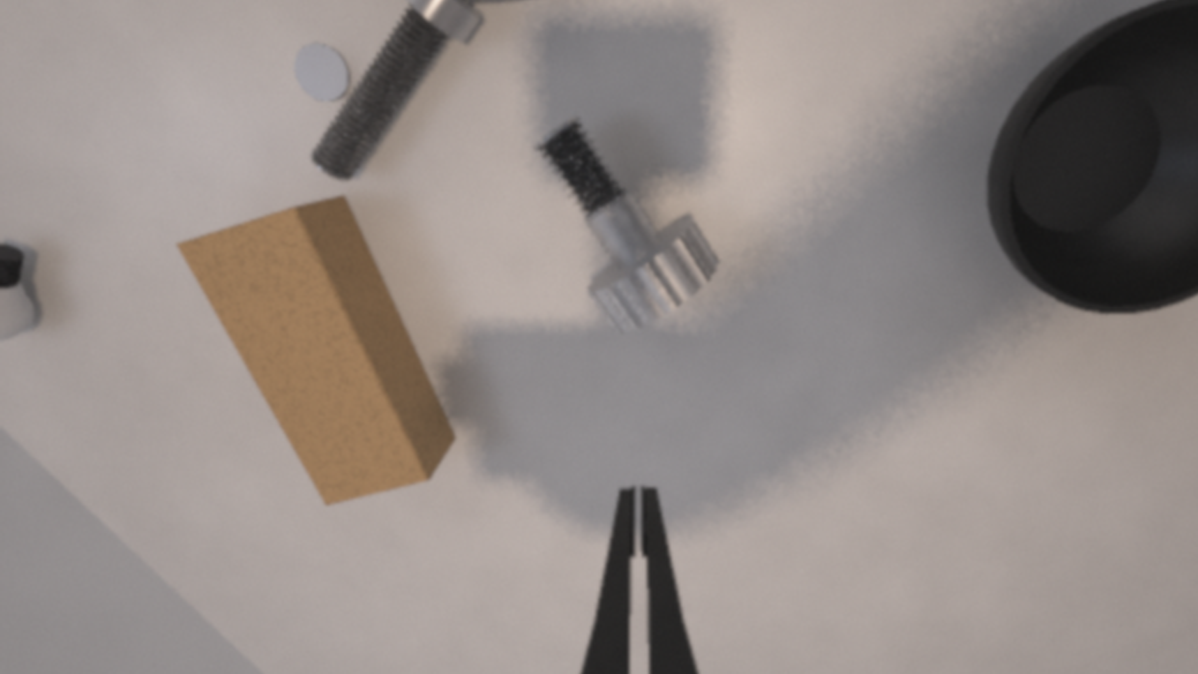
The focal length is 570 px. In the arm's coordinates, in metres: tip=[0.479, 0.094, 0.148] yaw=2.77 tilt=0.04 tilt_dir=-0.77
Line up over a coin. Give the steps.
Coin: pixel (322, 72)
Going straight down, the gripper lands at: (647, 321)
Offset right in the image ≈ -0.122 m
Offset up in the image ≈ 0.098 m
Image right, in the arm's axes = (cos(yaw), sin(yaw)) = (cos(2.77), sin(2.77)) = (-0.932, 0.363)
Image up, in the arm's axes = (-sin(yaw), cos(yaw)) = (-0.363, -0.932)
Move = offset right · image right + offset up · image up = -0.122 · (-0.932, 0.363) + 0.098 · (-0.363, -0.932) = (0.078, -0.136) m
New position = tip + move = (0.479, 0.094) + (0.078, -0.136) = (0.557, -0.042) m
Distance to move = √(0.078² + (-0.136)²) = 0.157 m
Already lined up (within 0.02 m)? 0.157 ≥ 0.02, so no
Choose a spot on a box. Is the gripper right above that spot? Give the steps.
Box: pixel (324, 347)
Going straight down, the gripper lands at: (647, 321)
Offset right in the image ≈ -0.122 m
Offset up in the image ≈ 0.001 m
Image right, in the arm's axes = (cos(yaw), sin(yaw)) = (cos(2.77), sin(2.77)) = (-0.932, 0.363)
Image up, in the arm's axes = (-sin(yaw), cos(yaw)) = (-0.363, -0.932)
Move = offset right · image right + offset up · image up = -0.122 · (-0.932, 0.363) + 0.001 · (-0.363, -0.932) = (0.113, -0.045) m
New position = tip + move = (0.479, 0.094) + (0.113, -0.045) = (0.592, 0.049) m
Distance to move = √(0.113² + (-0.045)²) = 0.122 m
Lined up (within 0.02 m)? 0.122 ≥ 0.02, so no
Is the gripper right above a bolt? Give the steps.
Bolt: pixel (629, 238)
Going straight down, the gripper lands at: (647, 321)
Offset right in the image ≈ -0.006 m
Offset up in the image ≈ 0.043 m
Image right, in the arm's axes = (cos(yaw), sin(yaw)) = (cos(2.77), sin(2.77)) = (-0.932, 0.363)
Image up, in the arm's axes = (-sin(yaw), cos(yaw)) = (-0.363, -0.932)
Move = offset right · image right + offset up · image up = -0.006 · (-0.932, 0.363) + 0.043 · (-0.363, -0.932) = (-0.010, -0.042) m
New position = tip + move = (0.479, 0.094) + (-0.010, -0.042) = (0.469, 0.052) m
Distance to move = √((-0.010)² + (-0.042)²) = 0.043 m
Lined up (within 0.02 m)? 0.043 ≥ 0.02, so no
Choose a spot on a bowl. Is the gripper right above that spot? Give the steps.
Bowl: pixel (1150, 155)
Going straight down, the gripper lands at: (647, 321)
Offset right in the image ≈ 0.191 m
Offset up in the image ≈ 0.070 m
Image right, in the arm's axes = (cos(yaw), sin(yaw)) = (cos(2.77), sin(2.77)) = (-0.932, 0.363)
Image up, in the arm's axes = (-sin(yaw), cos(yaw)) = (-0.363, -0.932)
Move = offset right · image right + offset up · image up = 0.191 · (-0.932, 0.363) + 0.070 · (-0.363, -0.932) = (-0.203, 0.004) m
New position = tip + move = (0.479, 0.094) + (-0.203, 0.004) = (0.276, 0.098) m
Distance to move = √((-0.203)² + 0.004²) = 0.203 m
Lined up (within 0.02 m)? 0.203 ≥ 0.02, so no
